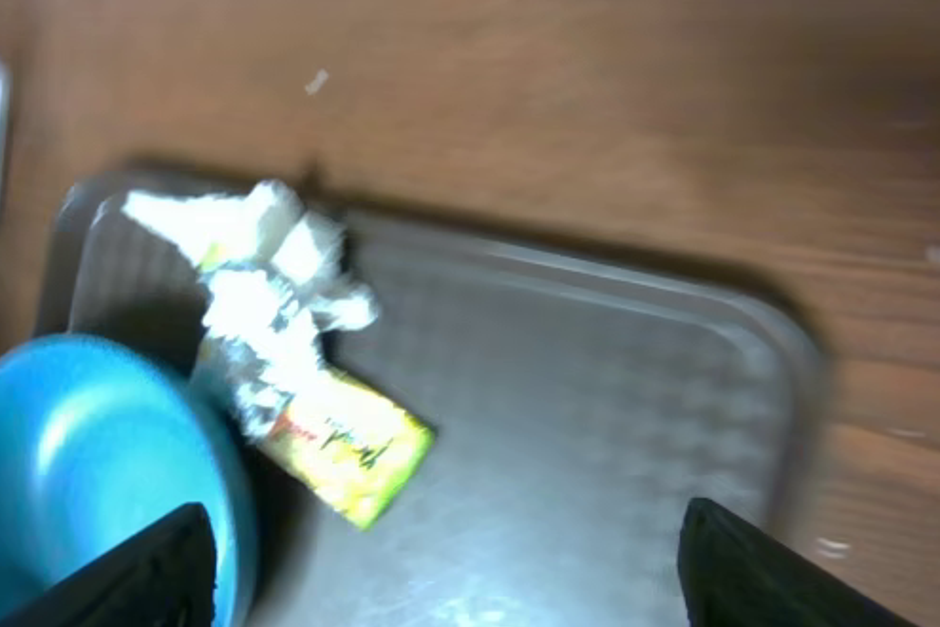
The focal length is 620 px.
<question>Planning a pinch grasp on the yellow-green wrapper: how wide is it (millimeters)?</question>
<answer>68 mm.</answer>
<question>What depth does the camera see the yellow-green wrapper at (millimeters)?</question>
<answer>303 mm.</answer>
